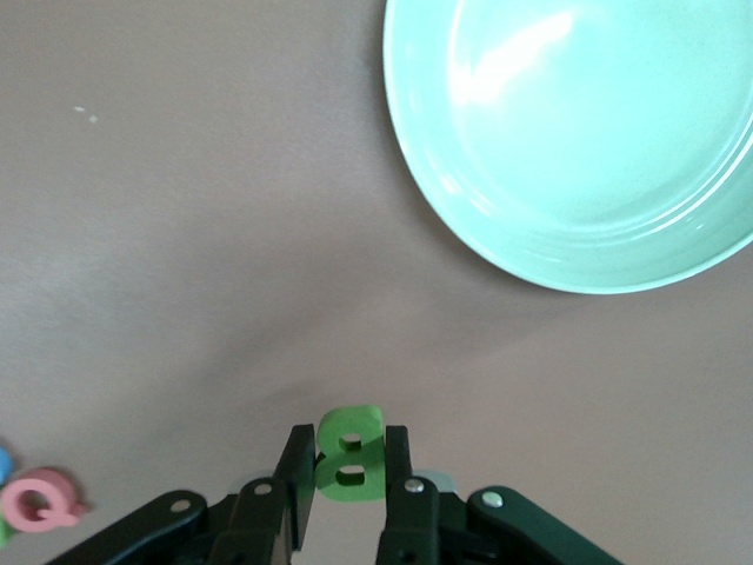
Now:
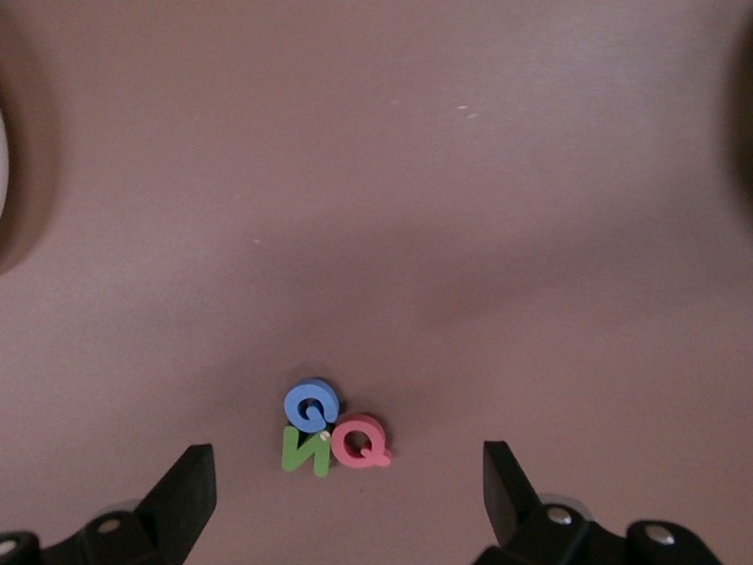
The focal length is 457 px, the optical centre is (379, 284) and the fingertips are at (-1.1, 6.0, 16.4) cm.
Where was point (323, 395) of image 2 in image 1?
out of view
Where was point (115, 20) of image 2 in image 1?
out of view
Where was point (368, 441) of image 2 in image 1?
[47, 501]
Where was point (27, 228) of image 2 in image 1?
out of view
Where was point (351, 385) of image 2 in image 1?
[20, 438]
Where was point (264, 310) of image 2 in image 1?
out of view
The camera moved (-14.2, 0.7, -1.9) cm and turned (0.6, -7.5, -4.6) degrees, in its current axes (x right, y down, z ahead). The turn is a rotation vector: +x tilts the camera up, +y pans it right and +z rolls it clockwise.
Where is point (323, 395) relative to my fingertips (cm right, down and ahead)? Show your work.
In image 1: out of view, so can't triangulate
Depth ≈ 27.0 cm
Right of the camera = (x - centre x) * depth / focal length = (323 - 379) * 27.0 / 457 = -3.3 cm
Down from the camera = (y - centre y) * depth / focal length = (395 - 284) * 27.0 / 457 = 6.6 cm
From the fingertips = (right, down, depth) - fingertips = (-3.3, 6.6, 27.0) - (-1.1, 6.0, 16.4) = (-2.2, 0.6, 10.6) cm
If I closed now, would that point be between the fingertips? no
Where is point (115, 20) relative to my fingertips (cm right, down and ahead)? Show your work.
In image 1: out of view, so can't triangulate
Depth ≈ 24.1 cm
Right of the camera ≈ -14.1 cm
Down from the camera ≈ -14.1 cm
From the fingertips = (right, down, depth) - fingertips = (-14.1, -14.1, 24.1) - (-1.1, 6.0, 16.4) = (-13.0, -20.1, 7.7) cm
If I closed now, would that point be between the fingertips? no
